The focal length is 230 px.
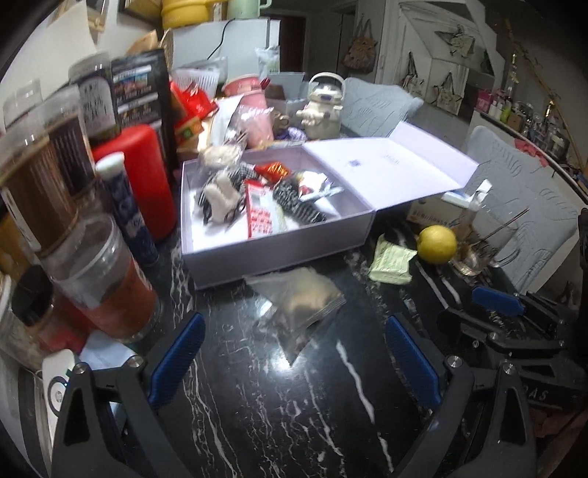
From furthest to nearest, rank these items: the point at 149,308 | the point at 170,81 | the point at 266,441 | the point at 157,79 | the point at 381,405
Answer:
the point at 170,81
the point at 157,79
the point at 149,308
the point at 381,405
the point at 266,441

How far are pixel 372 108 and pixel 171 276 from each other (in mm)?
811

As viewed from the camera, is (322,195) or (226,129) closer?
(322,195)

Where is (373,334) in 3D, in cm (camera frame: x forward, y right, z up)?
(21.2, 8.4, -8.9)

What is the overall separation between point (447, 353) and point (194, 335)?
0.254m

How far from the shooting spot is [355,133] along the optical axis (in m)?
0.694

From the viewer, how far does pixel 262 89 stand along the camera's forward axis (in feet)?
1.458

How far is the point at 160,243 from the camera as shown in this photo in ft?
0.922

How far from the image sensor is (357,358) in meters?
0.194

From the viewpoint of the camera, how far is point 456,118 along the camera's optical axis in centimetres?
145.6

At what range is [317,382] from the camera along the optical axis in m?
0.177

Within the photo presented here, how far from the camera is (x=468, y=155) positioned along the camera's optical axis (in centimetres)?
50.0

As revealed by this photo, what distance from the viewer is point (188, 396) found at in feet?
0.508

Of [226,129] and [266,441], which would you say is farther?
[226,129]

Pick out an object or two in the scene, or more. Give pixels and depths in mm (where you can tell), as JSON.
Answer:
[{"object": "green packet", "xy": [391, 263], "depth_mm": 264}, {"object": "counter", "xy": [294, 405], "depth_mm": 161}, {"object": "clear bag", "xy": [298, 302]}]

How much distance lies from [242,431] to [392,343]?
14.6 centimetres

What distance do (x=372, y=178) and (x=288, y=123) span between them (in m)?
0.363

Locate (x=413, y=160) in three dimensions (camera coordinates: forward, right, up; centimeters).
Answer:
(36.7, 23.3, 17.1)
